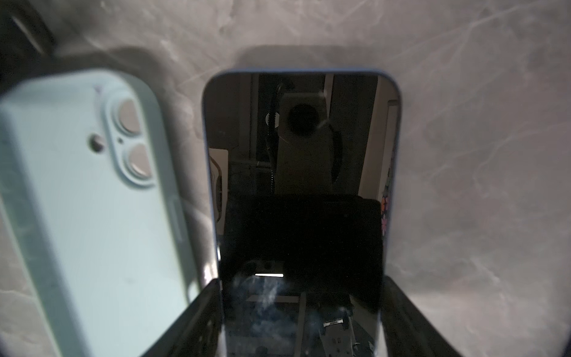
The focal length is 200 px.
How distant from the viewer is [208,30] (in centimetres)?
7.7

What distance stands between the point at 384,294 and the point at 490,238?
0.05m

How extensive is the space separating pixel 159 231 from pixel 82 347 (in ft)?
0.27

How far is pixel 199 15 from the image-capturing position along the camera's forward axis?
7.6cm

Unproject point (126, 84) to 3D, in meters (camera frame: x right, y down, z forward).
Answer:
(-0.060, -0.034, 0.080)

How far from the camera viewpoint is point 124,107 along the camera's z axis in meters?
0.09

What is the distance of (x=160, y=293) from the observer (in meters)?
0.11

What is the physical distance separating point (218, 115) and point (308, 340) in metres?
0.10

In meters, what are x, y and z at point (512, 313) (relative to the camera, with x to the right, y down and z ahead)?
(0.107, 0.060, 0.091)

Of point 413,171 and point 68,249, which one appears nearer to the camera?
point 413,171

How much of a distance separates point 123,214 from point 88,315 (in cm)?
6.0

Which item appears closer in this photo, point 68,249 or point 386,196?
point 386,196

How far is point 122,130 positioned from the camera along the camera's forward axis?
0.09 meters

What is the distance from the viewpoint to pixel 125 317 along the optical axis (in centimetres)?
11.2

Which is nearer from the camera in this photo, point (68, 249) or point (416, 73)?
point (416, 73)

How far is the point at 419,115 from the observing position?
0.252 ft

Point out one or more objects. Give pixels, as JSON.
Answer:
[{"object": "phone", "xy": [296, 137]}]

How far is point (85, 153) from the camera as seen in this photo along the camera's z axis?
0.306 feet
